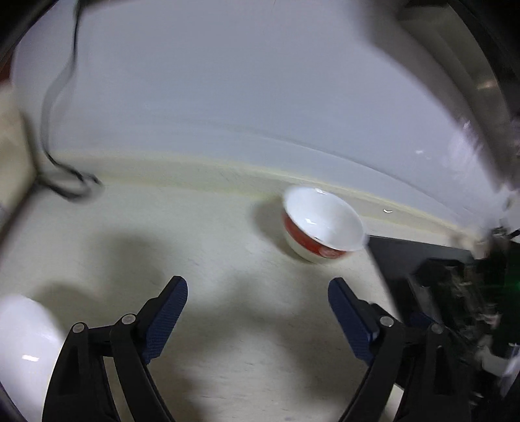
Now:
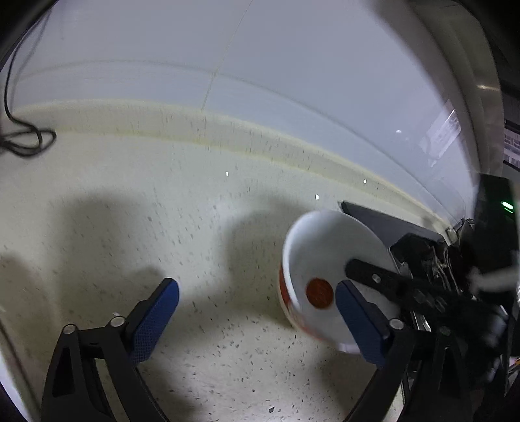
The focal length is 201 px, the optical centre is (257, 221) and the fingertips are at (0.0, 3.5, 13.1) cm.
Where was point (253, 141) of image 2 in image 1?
[280, 188]
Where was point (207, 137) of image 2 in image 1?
[238, 187]
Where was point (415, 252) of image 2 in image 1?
[433, 275]
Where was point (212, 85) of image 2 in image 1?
[236, 138]
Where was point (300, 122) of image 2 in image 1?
[319, 165]
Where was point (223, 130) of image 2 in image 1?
[252, 180]
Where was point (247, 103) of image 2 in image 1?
[270, 153]
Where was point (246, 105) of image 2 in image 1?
[269, 155]
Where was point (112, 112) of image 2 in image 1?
[152, 165]
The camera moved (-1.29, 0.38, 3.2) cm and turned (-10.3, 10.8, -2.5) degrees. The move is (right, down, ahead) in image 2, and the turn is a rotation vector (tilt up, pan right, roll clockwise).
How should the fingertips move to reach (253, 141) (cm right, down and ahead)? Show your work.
In image 1: (280, 188)
Lens distortion: too large to triangulate
Depth by eye ≈ 25.8 cm
Right of the camera ≈ -0.5 cm
Down from the camera ≈ -10.9 cm
Offset = (right, down, depth) - fingertips = (-0.5, -10.9, 25.8) - (0.0, 3.5, 13.1) = (-0.5, -14.4, 12.7) cm
Between the fingers? no
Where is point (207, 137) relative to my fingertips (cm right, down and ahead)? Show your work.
In image 1: (238, 187)
Lens distortion: small
Without the rotation = (238, 187) rotated by (10.3, -10.8, 2.5) degrees = (199, 144)
Disparity in x = 199 - 207 = -8 px, too small to triangulate
Depth by eye ≈ 23.9 cm
Right of the camera ≈ -6.5 cm
Down from the camera ≈ -10.9 cm
Offset = (right, down, depth) - fingertips = (-6.5, -10.9, 23.9) - (0.0, 3.5, 13.1) = (-6.5, -14.4, 10.8) cm
Between the fingers? no
